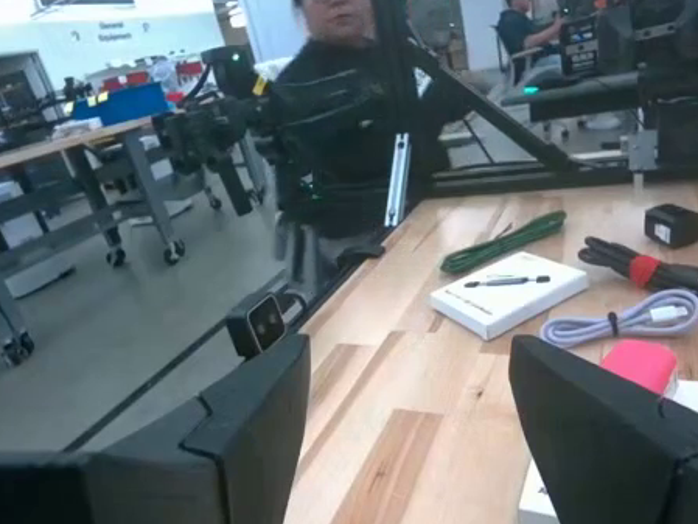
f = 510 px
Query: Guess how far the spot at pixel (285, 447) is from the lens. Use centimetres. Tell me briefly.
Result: The camera is separated from the spot at pixel (285, 447) by 8.6 centimeters.
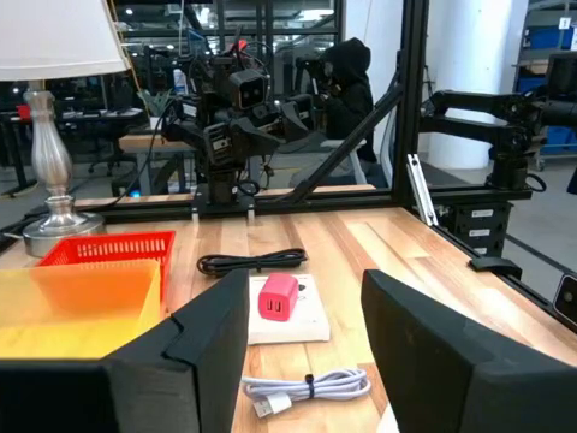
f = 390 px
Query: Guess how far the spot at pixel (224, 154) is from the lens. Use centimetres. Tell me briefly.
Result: The camera is separated from the spot at pixel (224, 154) by 57.4 centimeters.
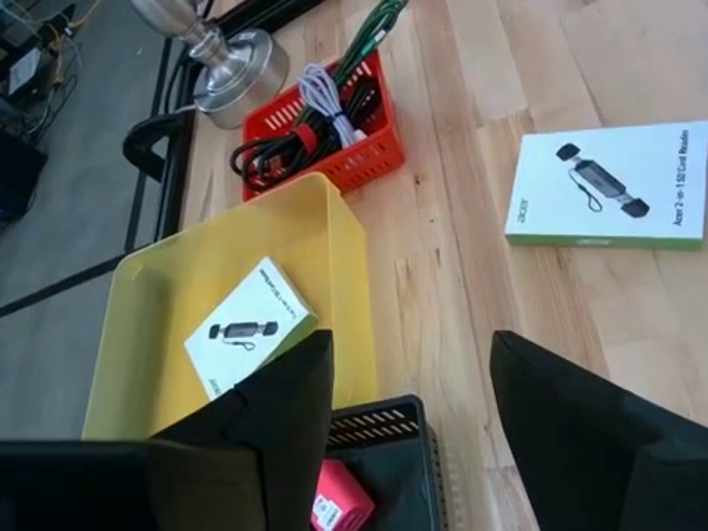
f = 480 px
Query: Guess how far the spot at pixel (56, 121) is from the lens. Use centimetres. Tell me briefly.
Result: The camera is separated from the spot at pixel (56, 121) by 344.5 centimeters.
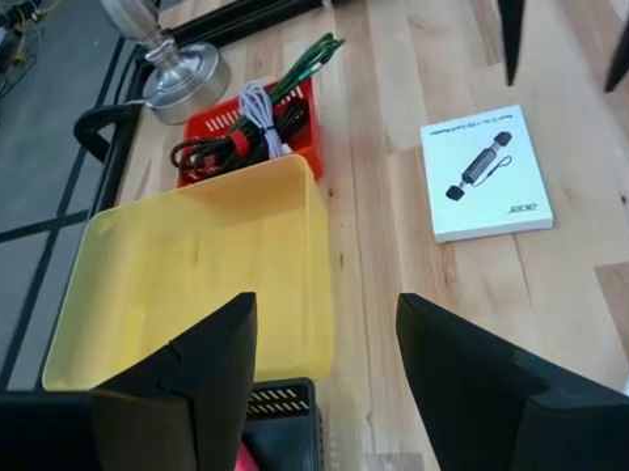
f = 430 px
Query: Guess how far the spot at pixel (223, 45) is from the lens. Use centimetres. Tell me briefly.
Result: The camera is separated from the spot at pixel (223, 45) by 63.8 centimeters.
